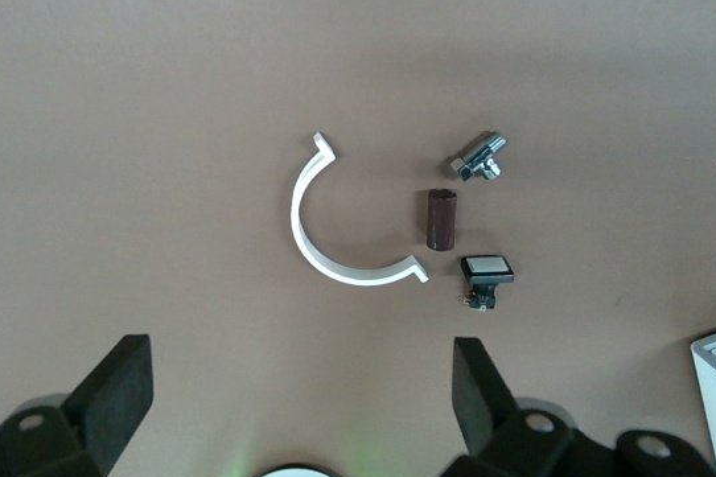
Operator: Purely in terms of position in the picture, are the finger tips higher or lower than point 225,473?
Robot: higher
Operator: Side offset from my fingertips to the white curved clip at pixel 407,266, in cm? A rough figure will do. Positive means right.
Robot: 9
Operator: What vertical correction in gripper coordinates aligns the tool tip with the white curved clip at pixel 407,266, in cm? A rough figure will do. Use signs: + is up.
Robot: -8
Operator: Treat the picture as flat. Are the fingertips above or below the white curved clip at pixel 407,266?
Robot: below
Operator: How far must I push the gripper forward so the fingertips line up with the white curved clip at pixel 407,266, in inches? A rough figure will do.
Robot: 15
